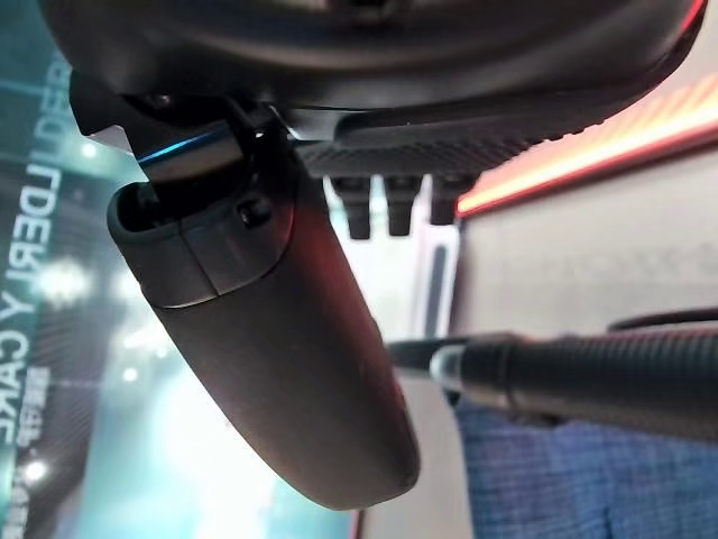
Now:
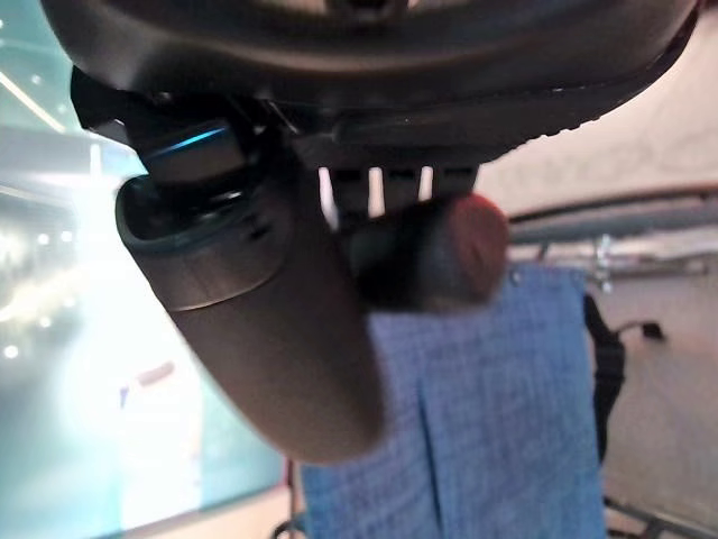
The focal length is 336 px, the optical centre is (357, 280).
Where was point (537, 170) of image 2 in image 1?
[703, 246]
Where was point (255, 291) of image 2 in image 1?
on the gripper
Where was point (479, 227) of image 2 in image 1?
moved
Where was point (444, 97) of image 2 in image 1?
on the gripper
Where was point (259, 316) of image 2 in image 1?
on the gripper
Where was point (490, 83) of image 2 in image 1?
on the gripper
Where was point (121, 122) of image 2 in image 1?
on the gripper
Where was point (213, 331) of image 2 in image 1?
on the gripper
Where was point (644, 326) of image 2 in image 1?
out of view
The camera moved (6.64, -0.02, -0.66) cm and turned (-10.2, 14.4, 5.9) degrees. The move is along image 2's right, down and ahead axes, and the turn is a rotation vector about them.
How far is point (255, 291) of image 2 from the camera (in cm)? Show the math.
Same point in image 1: it moves with the camera, so can't triangulate
Estimated depth: about 6.2 cm
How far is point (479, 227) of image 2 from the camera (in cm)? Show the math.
Same point in image 1: it moved, so can't triangulate
Estimated depth: about 9.8 cm
